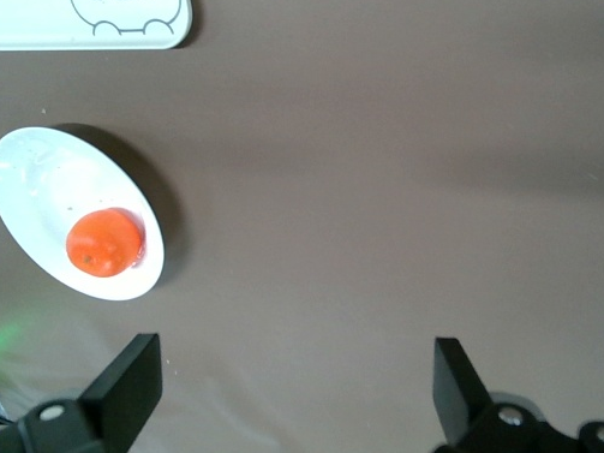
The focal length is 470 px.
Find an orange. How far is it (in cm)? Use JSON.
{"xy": [105, 242], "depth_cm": 49.5}
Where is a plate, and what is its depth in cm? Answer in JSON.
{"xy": [35, 183], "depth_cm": 54.0}
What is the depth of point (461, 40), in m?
0.347
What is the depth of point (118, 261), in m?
0.503
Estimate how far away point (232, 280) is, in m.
0.537
